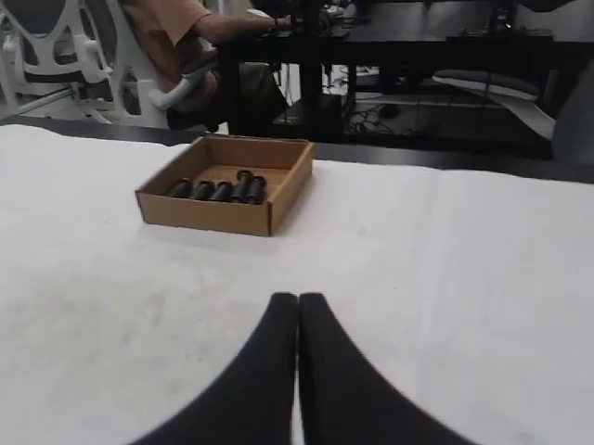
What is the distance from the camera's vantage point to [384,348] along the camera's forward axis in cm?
32.7

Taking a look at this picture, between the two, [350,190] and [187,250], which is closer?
[187,250]

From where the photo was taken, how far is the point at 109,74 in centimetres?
178.2

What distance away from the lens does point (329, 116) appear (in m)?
2.027

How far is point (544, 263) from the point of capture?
400 mm

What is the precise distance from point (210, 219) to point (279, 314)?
375mm

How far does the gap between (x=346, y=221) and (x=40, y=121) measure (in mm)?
613

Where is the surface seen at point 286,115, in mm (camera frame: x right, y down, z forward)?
(-45, -357, 1874)

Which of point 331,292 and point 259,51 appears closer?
point 331,292

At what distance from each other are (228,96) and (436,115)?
137.6cm

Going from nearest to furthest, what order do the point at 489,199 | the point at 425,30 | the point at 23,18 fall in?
the point at 489,199
the point at 425,30
the point at 23,18

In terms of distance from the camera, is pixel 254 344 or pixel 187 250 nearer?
pixel 254 344

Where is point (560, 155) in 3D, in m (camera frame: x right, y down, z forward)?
(0.569, -0.102, 0.996)

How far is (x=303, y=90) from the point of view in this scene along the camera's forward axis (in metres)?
2.098

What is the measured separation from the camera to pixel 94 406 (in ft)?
0.974

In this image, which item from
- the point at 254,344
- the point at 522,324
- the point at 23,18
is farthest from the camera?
the point at 23,18

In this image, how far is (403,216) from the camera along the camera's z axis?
47.6 centimetres

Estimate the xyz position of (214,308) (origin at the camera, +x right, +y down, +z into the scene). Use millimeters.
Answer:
(-67, 86, 371)

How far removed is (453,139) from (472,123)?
27.1cm

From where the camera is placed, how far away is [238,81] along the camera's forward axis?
5.041ft

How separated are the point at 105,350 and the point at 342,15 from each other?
62.47 inches

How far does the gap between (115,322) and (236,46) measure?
125.0 centimetres

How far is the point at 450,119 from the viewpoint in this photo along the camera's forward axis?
2449mm
